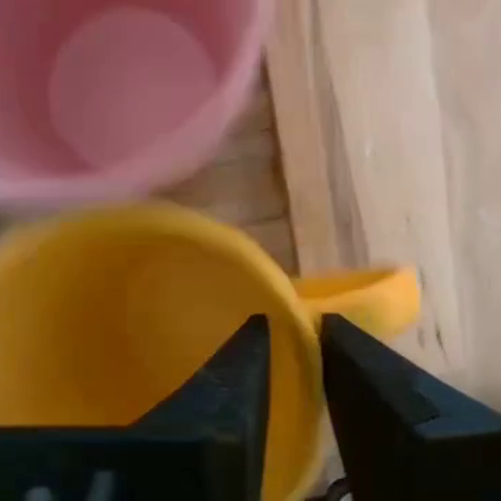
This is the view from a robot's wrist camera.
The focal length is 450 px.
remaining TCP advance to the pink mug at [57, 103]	9 cm
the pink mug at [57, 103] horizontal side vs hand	Left
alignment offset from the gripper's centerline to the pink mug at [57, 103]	Left 9 cm; up 5 cm
